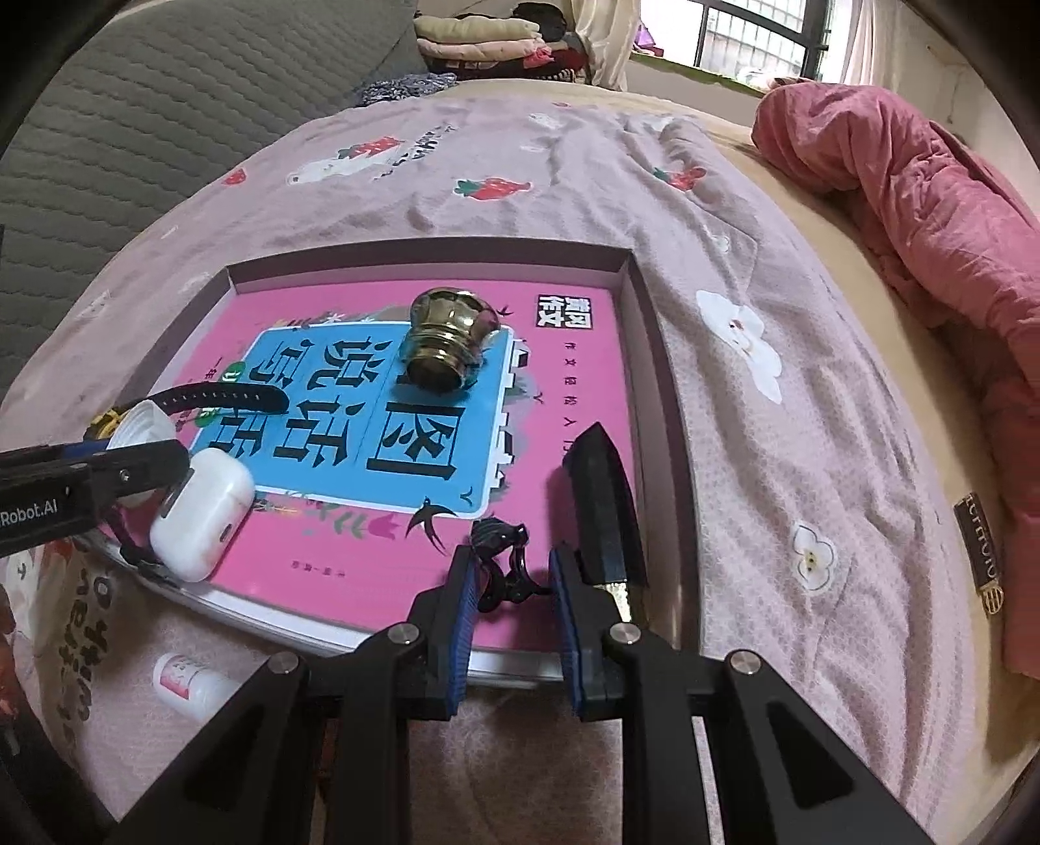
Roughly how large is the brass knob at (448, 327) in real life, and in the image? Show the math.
True size ~ 4.7 cm
Opposite edges: (419, 387), (467, 291)
Size in the image = sqrt((467 - 419)**2 + (387 - 291)**2) = 107 px
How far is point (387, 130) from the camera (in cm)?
46.3
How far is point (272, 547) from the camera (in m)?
0.14
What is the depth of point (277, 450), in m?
0.16
